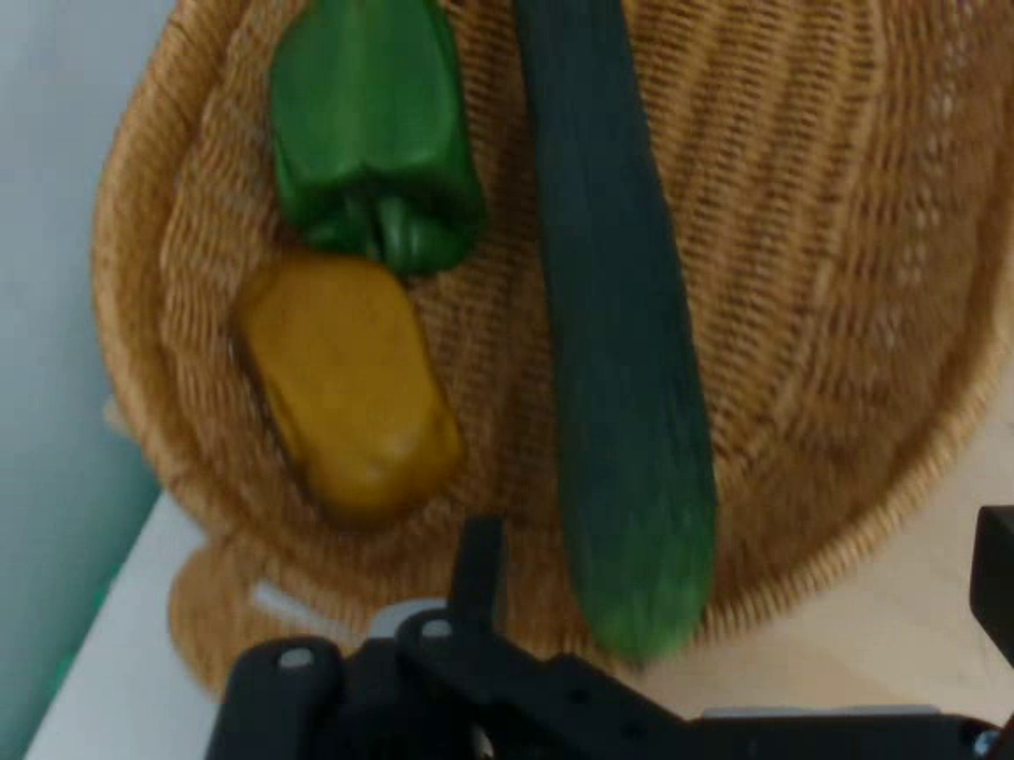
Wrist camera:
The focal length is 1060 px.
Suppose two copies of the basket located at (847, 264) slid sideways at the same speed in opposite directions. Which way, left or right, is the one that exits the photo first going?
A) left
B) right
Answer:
B
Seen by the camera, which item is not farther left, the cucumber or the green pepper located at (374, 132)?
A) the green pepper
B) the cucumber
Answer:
B
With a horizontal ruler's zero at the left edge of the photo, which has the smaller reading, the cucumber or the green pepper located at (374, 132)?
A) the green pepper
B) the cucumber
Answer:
A
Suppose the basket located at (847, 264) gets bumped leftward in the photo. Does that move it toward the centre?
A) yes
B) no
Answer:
A
